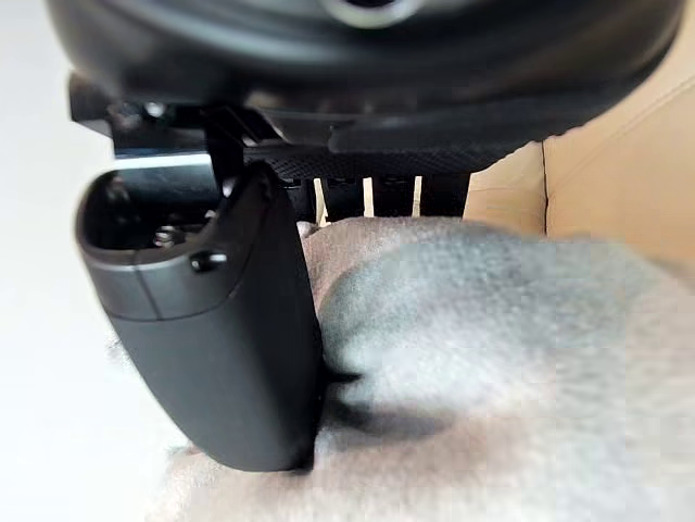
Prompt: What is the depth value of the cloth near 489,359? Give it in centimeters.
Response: 6.8

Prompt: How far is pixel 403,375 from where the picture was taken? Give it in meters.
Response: 0.073

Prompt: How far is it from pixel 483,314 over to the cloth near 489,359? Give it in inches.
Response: 0.4

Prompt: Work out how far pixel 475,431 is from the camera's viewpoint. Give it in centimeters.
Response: 6.3

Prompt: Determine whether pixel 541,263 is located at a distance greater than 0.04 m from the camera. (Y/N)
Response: Y

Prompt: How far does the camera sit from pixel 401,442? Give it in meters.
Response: 0.068

